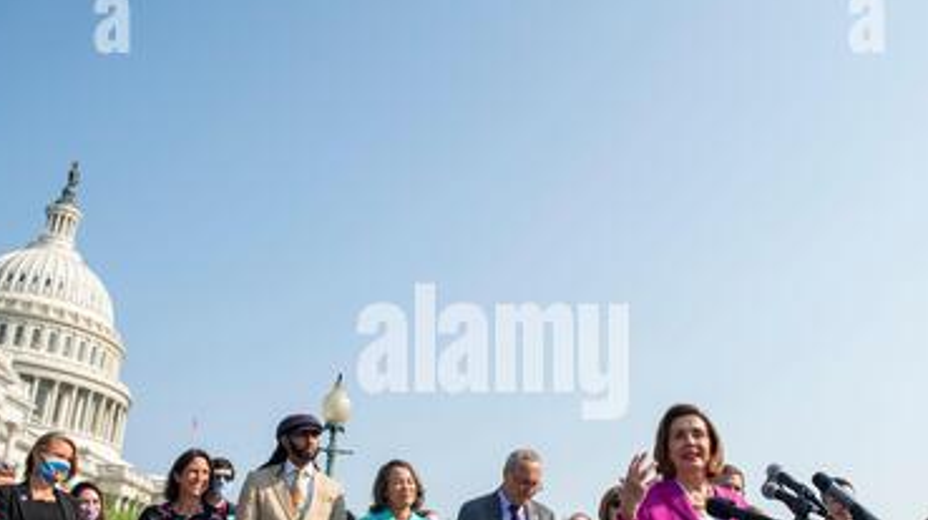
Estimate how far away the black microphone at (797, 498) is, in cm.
330.3
